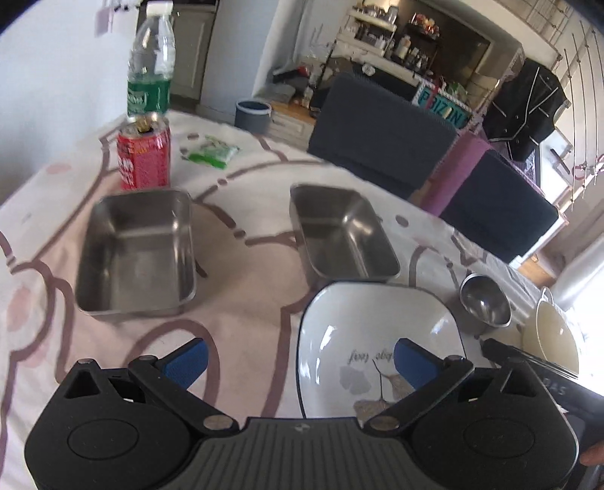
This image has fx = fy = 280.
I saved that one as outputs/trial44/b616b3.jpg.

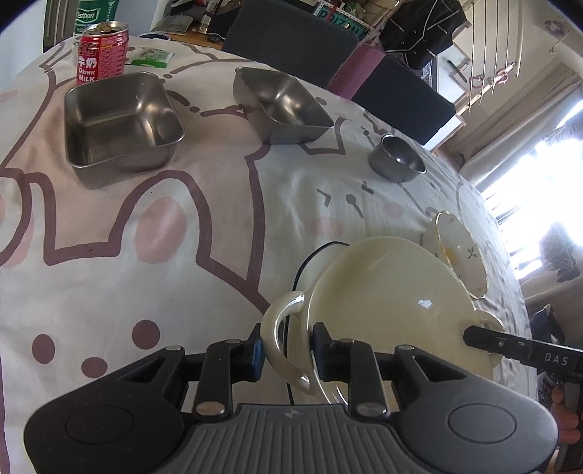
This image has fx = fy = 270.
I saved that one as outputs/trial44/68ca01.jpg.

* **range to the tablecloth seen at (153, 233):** 8.0 inches
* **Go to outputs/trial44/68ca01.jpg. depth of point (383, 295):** 7.9 inches
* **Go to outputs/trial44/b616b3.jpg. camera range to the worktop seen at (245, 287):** 10.9 inches
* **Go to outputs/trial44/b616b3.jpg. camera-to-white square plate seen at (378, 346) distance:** 11.1 inches
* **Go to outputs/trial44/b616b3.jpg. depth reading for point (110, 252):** 9.5 inches
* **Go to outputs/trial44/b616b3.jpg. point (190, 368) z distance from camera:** 4.5 inches
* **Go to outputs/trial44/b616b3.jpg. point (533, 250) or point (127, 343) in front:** point (127, 343)
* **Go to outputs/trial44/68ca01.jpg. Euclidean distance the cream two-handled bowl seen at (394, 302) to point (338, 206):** 6.2 inches
